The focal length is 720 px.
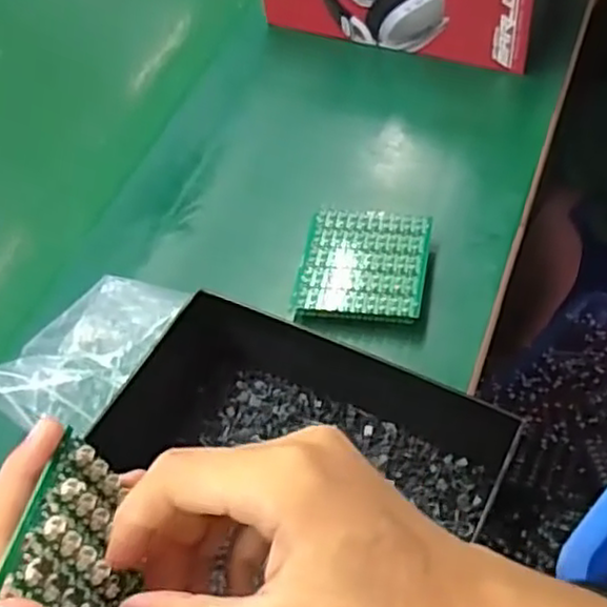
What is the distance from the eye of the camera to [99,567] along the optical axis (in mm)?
234

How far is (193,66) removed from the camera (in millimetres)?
698

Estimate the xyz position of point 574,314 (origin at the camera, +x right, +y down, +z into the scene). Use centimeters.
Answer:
(36.0, 1.5, 92.9)

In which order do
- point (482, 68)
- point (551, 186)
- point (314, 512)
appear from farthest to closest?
point (551, 186) > point (482, 68) > point (314, 512)

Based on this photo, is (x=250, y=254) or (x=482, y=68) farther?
(x=482, y=68)

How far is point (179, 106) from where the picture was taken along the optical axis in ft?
2.150

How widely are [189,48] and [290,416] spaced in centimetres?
44.6

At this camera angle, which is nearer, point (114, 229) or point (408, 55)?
point (114, 229)

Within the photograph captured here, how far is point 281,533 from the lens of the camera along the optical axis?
211 millimetres

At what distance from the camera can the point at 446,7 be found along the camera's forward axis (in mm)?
609

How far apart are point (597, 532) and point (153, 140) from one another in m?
0.458

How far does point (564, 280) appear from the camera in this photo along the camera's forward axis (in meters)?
1.013

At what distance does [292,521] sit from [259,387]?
204 mm

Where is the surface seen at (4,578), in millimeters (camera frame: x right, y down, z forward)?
(-82, 76, 202)

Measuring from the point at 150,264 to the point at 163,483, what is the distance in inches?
13.18

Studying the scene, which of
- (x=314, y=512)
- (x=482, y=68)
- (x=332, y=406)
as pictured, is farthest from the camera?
(x=482, y=68)

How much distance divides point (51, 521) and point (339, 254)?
0.301 meters

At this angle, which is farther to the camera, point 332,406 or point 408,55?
point 408,55

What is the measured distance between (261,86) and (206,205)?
0.145m

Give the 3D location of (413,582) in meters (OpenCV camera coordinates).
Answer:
(0.034, 0.085, 0.209)

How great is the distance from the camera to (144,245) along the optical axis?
21.87 inches

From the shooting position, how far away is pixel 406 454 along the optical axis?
38.0 cm

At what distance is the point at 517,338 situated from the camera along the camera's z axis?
100.6 cm
